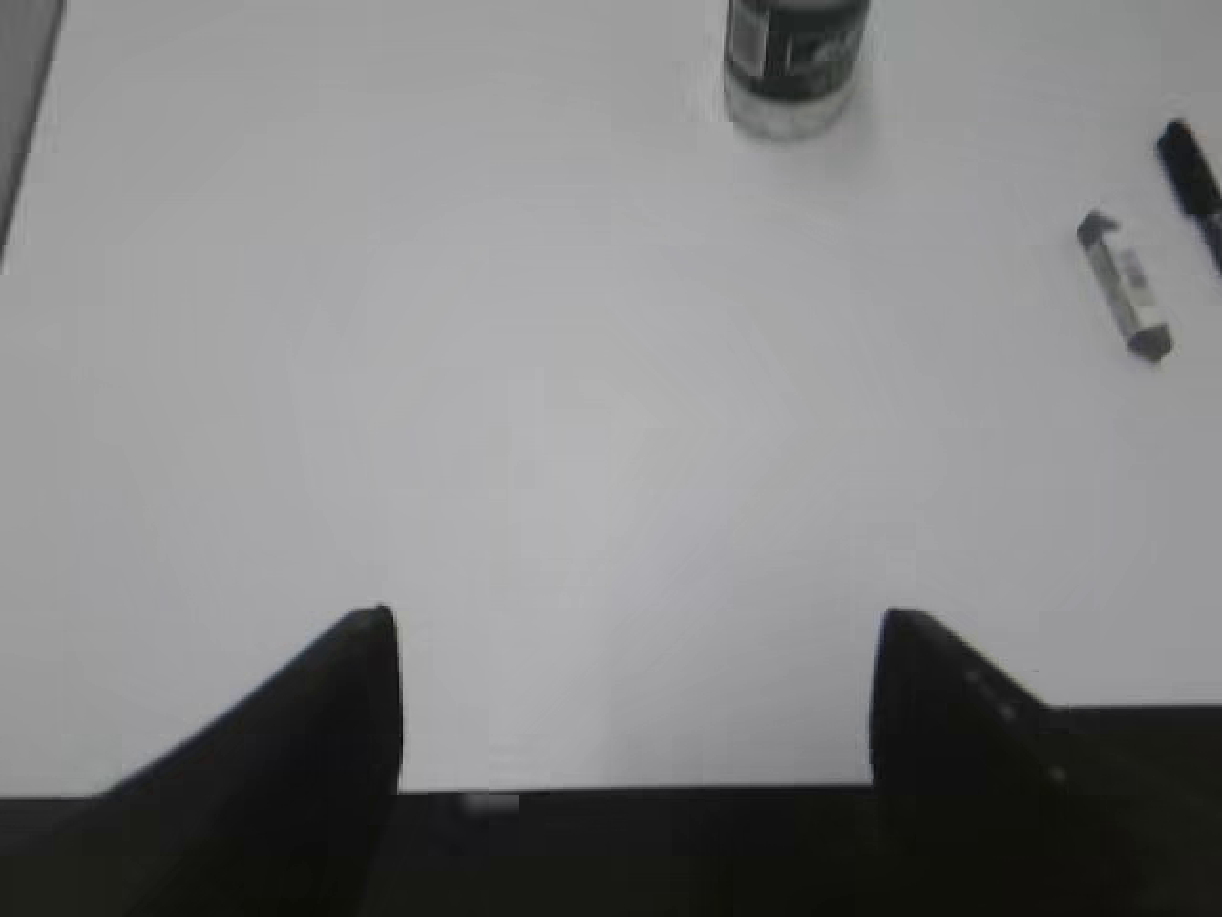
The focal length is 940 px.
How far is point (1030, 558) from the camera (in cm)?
35.8
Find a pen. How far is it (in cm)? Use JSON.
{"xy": [1194, 182], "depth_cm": 40.6}
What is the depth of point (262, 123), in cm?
45.4
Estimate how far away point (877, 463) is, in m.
0.38
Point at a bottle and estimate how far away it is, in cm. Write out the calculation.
Pixel: (791, 48)
Edge pixels: (724, 69), (854, 69)
Size in the image = 854 − 724 = 130 px
Real size ≈ 5.5 cm
Distance from the camera = focal length × real size ÷ size in the image = 940 × 5.5 ÷ 130 = 39.8 cm
